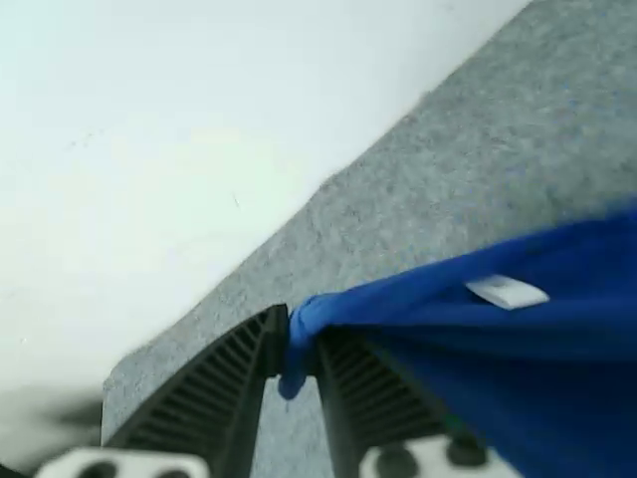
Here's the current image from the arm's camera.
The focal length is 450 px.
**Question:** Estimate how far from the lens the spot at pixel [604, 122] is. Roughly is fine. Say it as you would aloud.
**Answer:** two hundred fifty-eight millimetres

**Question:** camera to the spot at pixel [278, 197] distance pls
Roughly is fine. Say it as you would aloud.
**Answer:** four hundred six millimetres

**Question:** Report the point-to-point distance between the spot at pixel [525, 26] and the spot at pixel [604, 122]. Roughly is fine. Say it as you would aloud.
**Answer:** one hundred ten millimetres

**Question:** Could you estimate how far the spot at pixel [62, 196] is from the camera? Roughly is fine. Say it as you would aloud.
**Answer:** three hundred sixty-one millimetres

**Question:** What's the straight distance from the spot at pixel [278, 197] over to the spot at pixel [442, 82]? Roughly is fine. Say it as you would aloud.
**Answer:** one hundred sixty-eight millimetres

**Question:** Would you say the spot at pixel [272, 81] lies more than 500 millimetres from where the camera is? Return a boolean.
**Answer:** false

